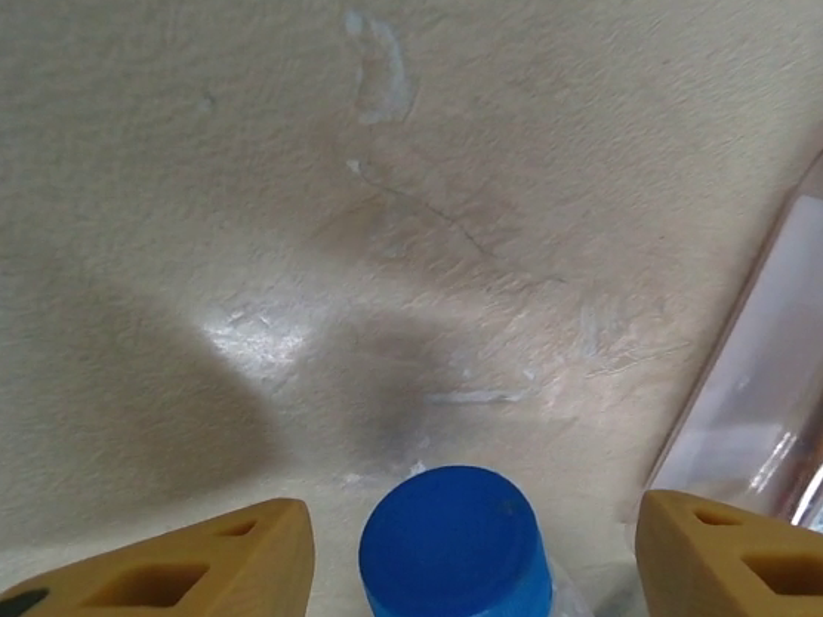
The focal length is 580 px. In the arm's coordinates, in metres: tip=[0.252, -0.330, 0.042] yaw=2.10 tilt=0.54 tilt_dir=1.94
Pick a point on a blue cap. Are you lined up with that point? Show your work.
Blue cap: at (452, 560)
Spot straight below the gripper: (469, 518)
Offset right in the image ≈ -0.006 m
Offset up in the image ≈ -0.001 m
Image right, in the arm's axes = (cos(yaw), sin(yaw)) = (cos(2.10), sin(2.10)) = (-0.505, 0.863)
Image up, in the arm's axes = (-sin(yaw), cos(yaw)) = (-0.863, -0.505)
Move = offset right * image right + offset up * image up = -0.006 * (-0.505, 0.863) + (-0.001) * (-0.863, -0.505) = (0.004, -0.005) m
Target = tip + move = (0.252, -0.330) + (0.004, -0.005) = (0.256, -0.335) m
Distance to move = sqrt(0.004^2 + (-0.005)^2) = 0.006 m
Lined up (within 0.02 m)? 0.006 < 0.02, so yes
